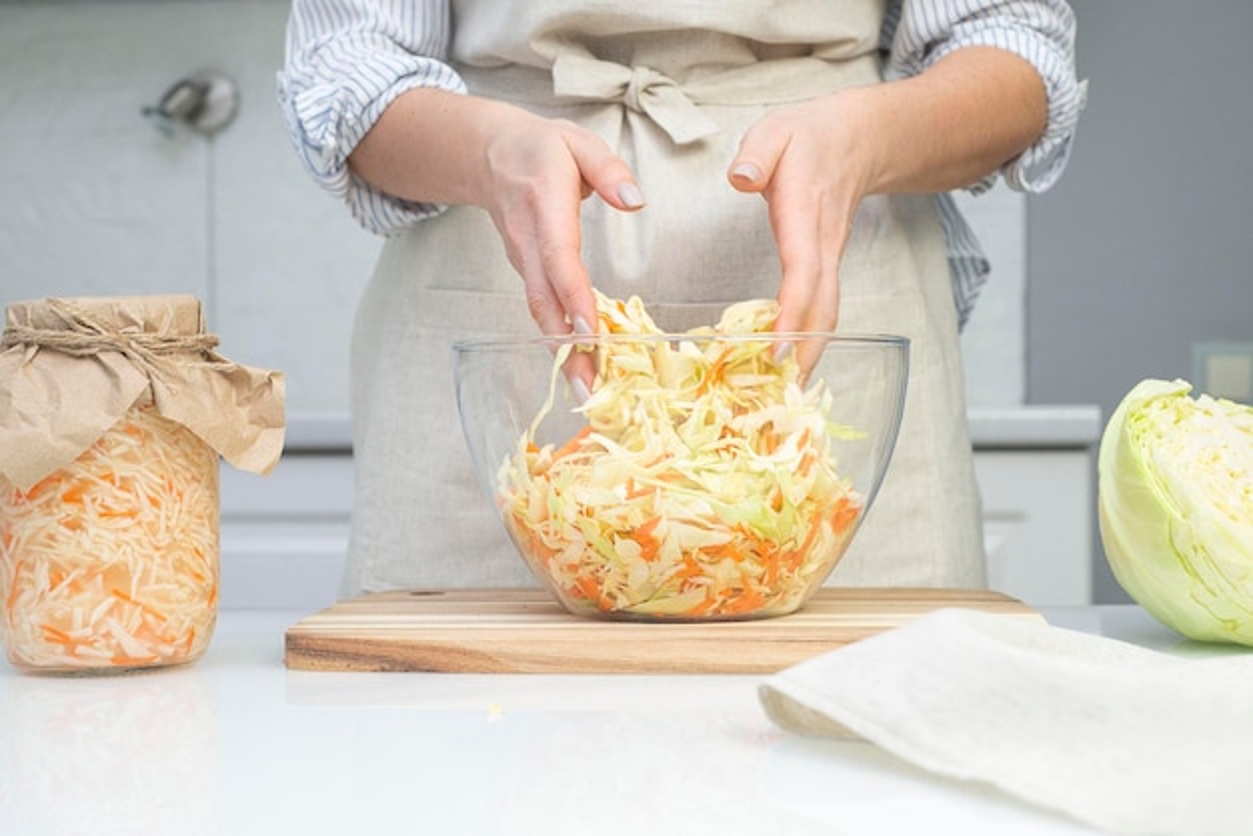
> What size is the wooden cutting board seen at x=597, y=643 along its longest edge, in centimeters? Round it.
I'd guess 40 cm.
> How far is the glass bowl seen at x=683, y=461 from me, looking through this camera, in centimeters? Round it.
Approximately 141 cm.
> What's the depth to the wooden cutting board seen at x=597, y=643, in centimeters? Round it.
I'd say 137 cm.
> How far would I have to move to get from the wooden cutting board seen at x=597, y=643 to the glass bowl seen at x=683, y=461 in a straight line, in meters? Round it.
Close to 0.11 m.
